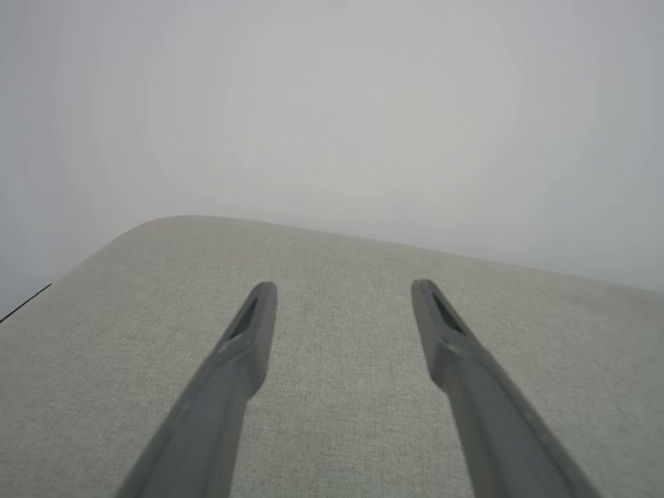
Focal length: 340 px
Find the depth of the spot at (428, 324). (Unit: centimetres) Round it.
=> 8
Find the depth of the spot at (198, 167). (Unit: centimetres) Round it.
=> 59
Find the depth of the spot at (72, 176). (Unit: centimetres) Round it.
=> 60
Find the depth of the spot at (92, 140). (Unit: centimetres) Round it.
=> 57
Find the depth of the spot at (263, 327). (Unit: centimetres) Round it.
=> 8
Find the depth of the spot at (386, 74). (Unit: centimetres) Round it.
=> 51
